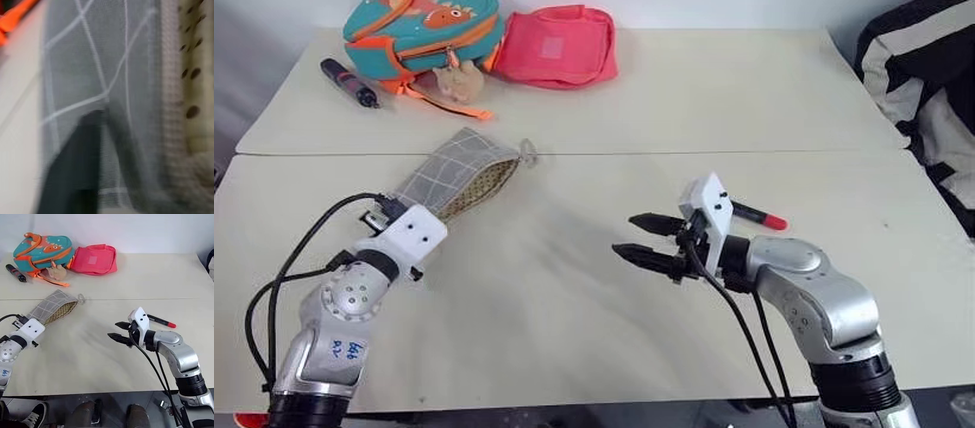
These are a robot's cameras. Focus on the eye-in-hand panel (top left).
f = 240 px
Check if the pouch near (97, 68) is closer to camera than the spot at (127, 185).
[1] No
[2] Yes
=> 1
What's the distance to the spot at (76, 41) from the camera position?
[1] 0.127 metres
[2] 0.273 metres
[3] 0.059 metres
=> 1
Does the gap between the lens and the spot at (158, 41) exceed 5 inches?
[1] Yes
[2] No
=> 2
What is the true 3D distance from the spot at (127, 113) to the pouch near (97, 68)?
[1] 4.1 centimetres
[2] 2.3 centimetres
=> 1
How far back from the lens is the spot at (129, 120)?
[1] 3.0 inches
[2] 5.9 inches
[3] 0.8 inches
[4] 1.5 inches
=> 1
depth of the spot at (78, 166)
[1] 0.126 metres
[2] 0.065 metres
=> 2
